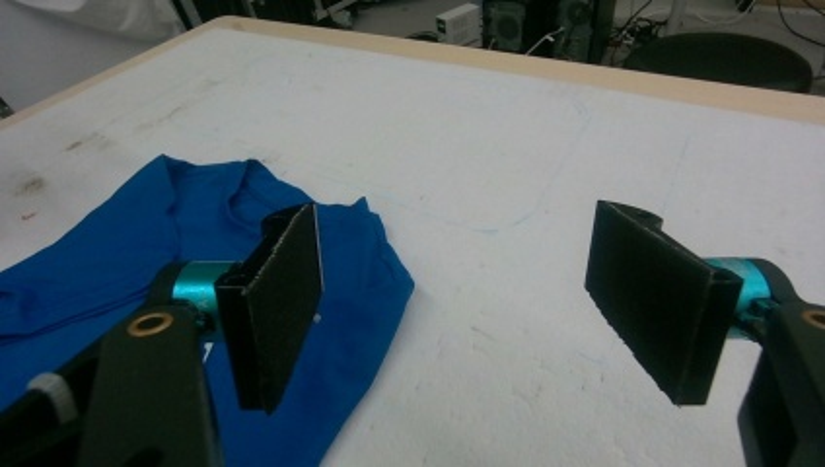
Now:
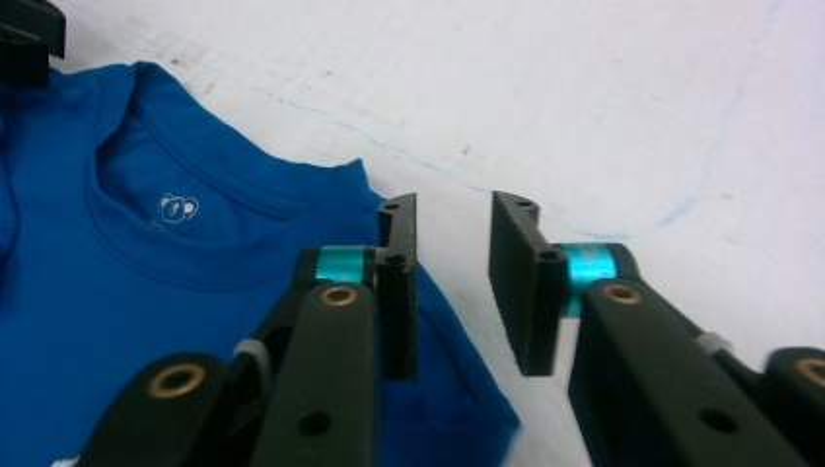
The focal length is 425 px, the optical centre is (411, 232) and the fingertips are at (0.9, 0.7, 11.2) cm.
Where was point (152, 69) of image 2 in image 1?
[255, 163]
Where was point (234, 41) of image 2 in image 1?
[296, 151]
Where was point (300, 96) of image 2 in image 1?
[334, 175]
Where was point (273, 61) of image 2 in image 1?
[319, 159]
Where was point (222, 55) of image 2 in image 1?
[290, 157]
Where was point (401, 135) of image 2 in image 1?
[389, 192]
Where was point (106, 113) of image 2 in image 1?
[230, 184]
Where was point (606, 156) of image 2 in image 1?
[491, 197]
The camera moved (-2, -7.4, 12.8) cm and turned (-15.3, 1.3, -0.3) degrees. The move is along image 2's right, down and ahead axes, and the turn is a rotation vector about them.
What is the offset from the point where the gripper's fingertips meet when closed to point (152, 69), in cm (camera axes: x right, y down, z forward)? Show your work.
Same point in image 1: (255, 163)
Lens distortion: small
Without the rotation = (255, 163) rotated by (15.3, -1.3, 0.3) degrees = (231, 36)
Disparity in x = 231 - 152 = 79 px
Pixels from centre = 231 - 411 = -180 px
Depth = (focal length * move right - pixels from centre * move ahead) / disparity = (425 * (-2) - (-180) * 12.8) / 79 = (-850 - (-2304)) / 79 = 1454 / 79 = 18.4 cm
Right of the camera: about -11.4 cm
Down from the camera: about -7.2 cm
From the fingertips = (right, down, depth) - fingertips = (-11.4, -7.2, 18.4) - (0.9, 0.7, 11.2) = (-12.3, -7.9, 7.2) cm
If I closed now, would that point be between the fingertips? no
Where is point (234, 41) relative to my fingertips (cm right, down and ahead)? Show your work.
Same point in image 1: (296, 151)
Lens distortion: small
Without the rotation = (296, 151) rotated by (15.3, -1.3, 0.3) degrees = (275, 22)
Disparity in x = 275 - 234 = 41 px
Pixels from centre = 275 - 411 = -136 px
Depth = (focal length * move right - pixels from centre * move ahead) / disparity = (425 * (-2) - (-136) * 12.8) / 41 = (-850 - (-1740.8)) / 41 = 890.8 / 41 = 21.7 cm
Right of the camera: about -9.2 cm
Down from the camera: about -9.9 cm
From the fingertips = (right, down, depth) - fingertips = (-9.2, -9.9, 21.7) - (0.9, 0.7, 11.2) = (-10.1, -10.6, 10.5) cm
If I closed now, would that point be between the fingertips? no
